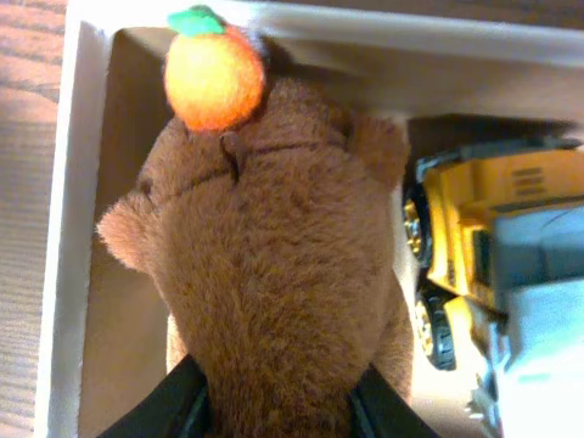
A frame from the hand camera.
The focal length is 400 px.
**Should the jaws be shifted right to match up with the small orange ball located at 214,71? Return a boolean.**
False

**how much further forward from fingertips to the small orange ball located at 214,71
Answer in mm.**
17 mm.

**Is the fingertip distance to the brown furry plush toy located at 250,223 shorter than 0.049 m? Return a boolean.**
True

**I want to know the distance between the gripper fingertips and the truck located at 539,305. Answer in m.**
0.066 m.

